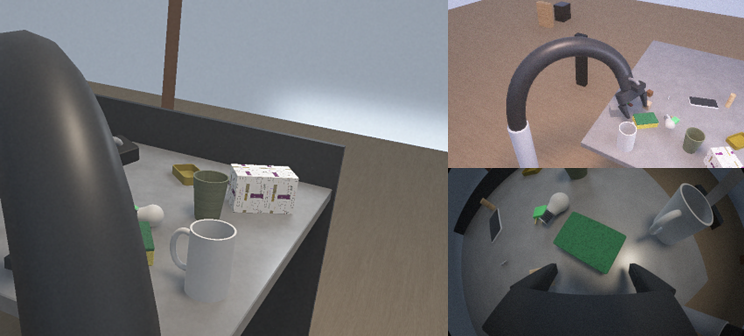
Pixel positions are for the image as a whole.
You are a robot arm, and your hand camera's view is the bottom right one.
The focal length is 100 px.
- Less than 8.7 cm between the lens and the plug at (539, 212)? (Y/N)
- N.
